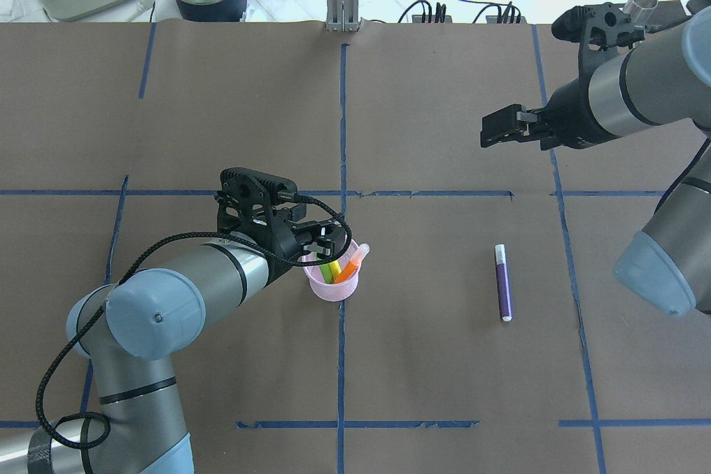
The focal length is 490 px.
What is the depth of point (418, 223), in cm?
88.0
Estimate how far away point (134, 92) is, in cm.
97.4
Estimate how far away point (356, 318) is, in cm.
81.7
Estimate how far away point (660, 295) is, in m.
0.43
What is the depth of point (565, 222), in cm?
88.2
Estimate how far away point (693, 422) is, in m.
0.76
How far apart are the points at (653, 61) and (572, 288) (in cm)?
50.2
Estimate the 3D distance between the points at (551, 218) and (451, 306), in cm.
25.6
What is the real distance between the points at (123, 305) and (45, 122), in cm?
72.0
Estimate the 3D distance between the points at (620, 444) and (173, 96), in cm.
100.0
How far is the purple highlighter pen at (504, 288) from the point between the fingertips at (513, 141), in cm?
27.6
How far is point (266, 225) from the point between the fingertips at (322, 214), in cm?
18.1
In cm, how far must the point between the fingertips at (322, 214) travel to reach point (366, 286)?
18.7
